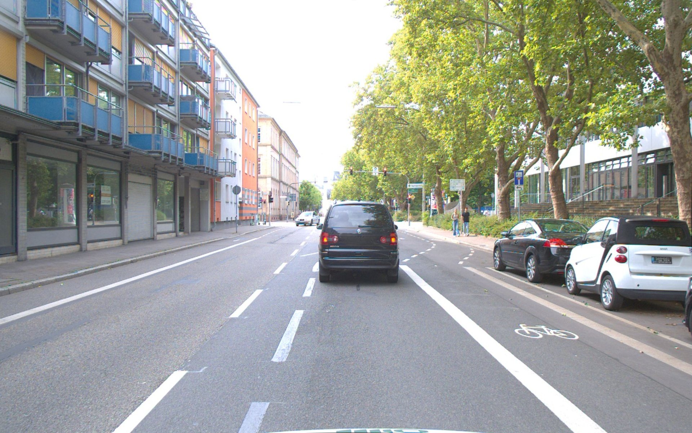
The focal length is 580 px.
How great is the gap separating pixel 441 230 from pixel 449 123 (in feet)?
40.1

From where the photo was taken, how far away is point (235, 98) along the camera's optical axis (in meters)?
43.4

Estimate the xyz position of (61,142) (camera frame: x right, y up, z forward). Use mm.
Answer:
(-9224, 2133, 18519)

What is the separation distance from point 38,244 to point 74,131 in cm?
354

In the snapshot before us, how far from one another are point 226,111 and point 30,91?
2914cm

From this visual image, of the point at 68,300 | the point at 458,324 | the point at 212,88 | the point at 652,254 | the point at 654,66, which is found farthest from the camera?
the point at 212,88

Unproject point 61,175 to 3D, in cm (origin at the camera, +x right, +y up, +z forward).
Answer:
(-1012, 125, 2031)

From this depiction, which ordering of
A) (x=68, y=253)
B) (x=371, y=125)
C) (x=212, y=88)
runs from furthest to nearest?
(x=371, y=125) > (x=212, y=88) > (x=68, y=253)

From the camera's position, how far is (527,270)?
47.2 ft

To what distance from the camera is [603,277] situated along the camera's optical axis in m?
10.0

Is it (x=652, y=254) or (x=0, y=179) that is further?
(x=0, y=179)

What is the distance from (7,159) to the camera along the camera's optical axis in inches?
628

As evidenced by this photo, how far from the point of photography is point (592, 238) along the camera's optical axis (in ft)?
36.6

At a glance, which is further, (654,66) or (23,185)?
(23,185)

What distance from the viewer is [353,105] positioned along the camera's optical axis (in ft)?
159

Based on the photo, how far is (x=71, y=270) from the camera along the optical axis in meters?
15.2

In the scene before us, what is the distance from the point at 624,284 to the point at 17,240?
50.6ft

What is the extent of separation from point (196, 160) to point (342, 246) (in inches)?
893

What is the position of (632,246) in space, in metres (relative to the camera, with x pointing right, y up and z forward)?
(4.64, -0.53, 9.60)

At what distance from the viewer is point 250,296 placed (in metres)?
10.5

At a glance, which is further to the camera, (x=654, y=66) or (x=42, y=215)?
(x=42, y=215)

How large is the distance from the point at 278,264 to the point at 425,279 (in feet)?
17.1

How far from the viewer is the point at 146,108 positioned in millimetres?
27064
